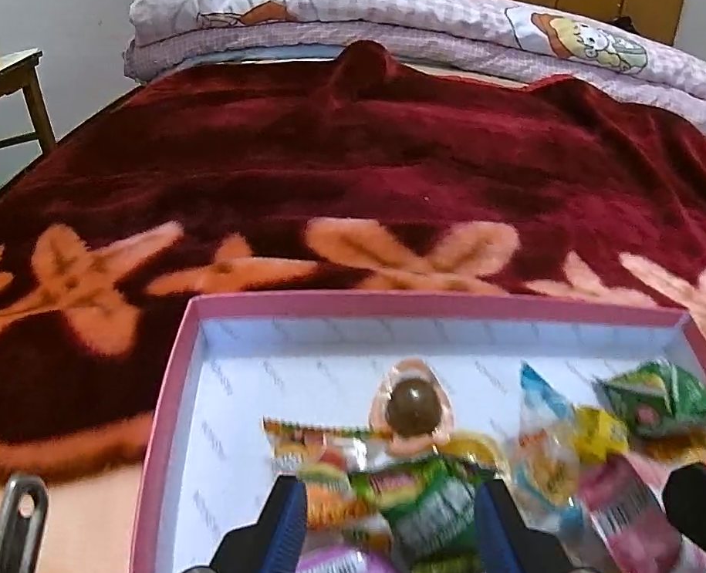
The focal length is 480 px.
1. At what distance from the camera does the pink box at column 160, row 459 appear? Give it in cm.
16.3 cm
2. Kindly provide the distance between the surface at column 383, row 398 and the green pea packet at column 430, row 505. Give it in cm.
8.0 cm
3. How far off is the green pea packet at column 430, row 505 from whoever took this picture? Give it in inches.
5.3 in
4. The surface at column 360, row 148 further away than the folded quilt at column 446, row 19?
no
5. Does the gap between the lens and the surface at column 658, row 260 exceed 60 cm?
no
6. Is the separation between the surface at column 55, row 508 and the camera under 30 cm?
yes
